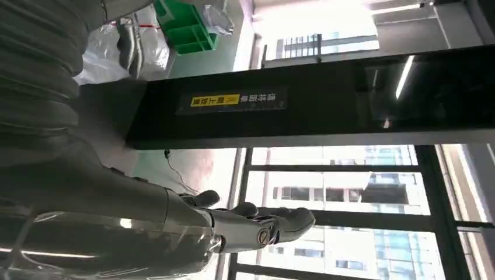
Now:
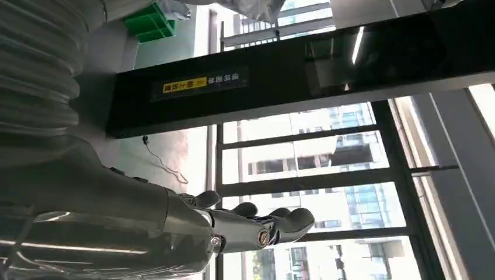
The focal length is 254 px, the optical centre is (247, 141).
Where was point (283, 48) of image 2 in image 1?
[329, 71]
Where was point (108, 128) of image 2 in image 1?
[128, 137]
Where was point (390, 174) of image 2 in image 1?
[431, 223]
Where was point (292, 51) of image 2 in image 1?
[340, 75]
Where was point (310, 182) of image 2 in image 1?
[337, 217]
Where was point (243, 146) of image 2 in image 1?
[271, 170]
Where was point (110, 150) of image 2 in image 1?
[126, 160]
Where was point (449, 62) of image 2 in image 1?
out of view
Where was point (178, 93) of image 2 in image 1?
[206, 108]
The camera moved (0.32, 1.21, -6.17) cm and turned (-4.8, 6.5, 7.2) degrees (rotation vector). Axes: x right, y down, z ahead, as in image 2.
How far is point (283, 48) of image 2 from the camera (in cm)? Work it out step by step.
Same point in image 1: (329, 71)
Lens distortion: small
Without the rotation = (329, 71) rotated by (4.8, -6.5, -7.2) degrees = (289, 42)
Disparity in x = 289 − 283 = 6 px, too small to triangulate
Depth by eye ≈ 48.2 cm
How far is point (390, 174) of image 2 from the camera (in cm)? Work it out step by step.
Same point in image 1: (431, 223)
Lens distortion: small
Without the rotation = (431, 223) rotated by (4.8, -6.5, -7.2) degrees = (394, 176)
Disparity in x = 394 − 390 = 4 px, too small to triangulate
Depth by eye ≈ 285.7 cm
